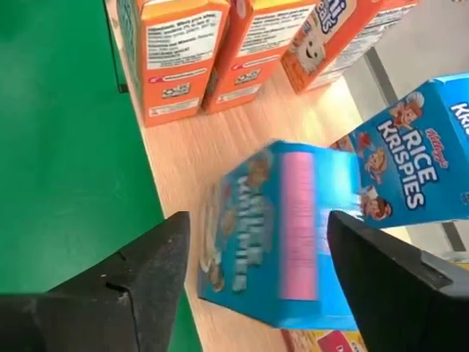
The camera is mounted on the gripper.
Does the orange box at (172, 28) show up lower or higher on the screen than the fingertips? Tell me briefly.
In the photo, the orange box at (172, 28) appears higher than the fingertips.
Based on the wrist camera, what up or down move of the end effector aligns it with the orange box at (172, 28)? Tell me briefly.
It's 67 mm up.
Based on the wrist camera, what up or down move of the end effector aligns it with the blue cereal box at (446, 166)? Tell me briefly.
It's 1 mm up.
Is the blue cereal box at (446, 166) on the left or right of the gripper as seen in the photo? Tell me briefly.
right
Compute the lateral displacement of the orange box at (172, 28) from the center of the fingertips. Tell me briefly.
Estimate: 40 mm left.
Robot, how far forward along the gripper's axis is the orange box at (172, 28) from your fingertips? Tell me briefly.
That'd be 61 mm.
